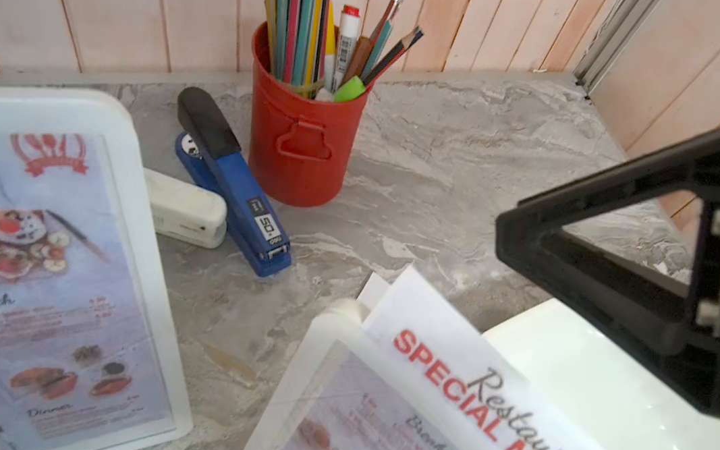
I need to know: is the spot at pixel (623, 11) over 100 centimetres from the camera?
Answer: No.
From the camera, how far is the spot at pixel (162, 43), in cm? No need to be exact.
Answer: 49 centimetres.
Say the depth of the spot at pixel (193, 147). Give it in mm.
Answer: 431 millimetres.
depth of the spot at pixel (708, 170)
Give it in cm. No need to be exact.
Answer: 10 centimetres.
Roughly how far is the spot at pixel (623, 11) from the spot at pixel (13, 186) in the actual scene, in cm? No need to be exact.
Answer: 75 centimetres.
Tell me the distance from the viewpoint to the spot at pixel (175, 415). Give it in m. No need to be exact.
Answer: 0.29 metres.
